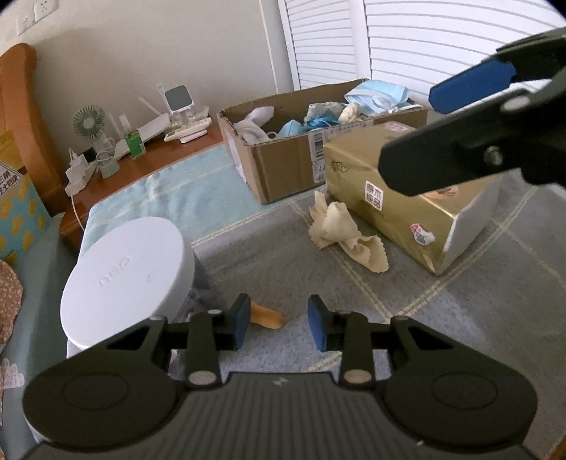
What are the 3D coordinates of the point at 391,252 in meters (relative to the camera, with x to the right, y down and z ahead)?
(0.086, 0.011, 0.191)

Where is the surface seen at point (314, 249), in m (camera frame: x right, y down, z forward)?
(0.028, 0.009, 0.211)

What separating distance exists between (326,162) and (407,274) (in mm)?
118

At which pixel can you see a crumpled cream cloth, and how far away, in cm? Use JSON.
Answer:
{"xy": [345, 235], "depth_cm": 18.5}

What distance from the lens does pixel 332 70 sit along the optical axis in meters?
0.62

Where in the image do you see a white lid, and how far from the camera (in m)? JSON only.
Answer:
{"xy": [124, 272], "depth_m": 0.130}

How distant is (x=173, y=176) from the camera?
1.172ft

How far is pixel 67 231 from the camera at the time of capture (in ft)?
1.54

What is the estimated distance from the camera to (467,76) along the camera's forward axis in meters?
0.10

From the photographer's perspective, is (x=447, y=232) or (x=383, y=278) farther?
(x=383, y=278)

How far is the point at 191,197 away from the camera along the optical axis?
0.992 ft

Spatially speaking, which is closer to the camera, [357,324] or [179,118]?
[357,324]

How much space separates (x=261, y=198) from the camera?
0.26 metres

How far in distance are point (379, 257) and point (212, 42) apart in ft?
2.92

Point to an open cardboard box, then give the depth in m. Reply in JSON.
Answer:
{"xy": [283, 170], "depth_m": 0.242}

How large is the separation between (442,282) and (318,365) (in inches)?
4.11

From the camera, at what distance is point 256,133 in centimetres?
29.5

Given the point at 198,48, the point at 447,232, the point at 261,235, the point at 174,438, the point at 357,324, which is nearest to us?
the point at 174,438

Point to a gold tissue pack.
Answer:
[407,198]

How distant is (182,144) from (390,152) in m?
0.65

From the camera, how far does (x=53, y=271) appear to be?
416 millimetres
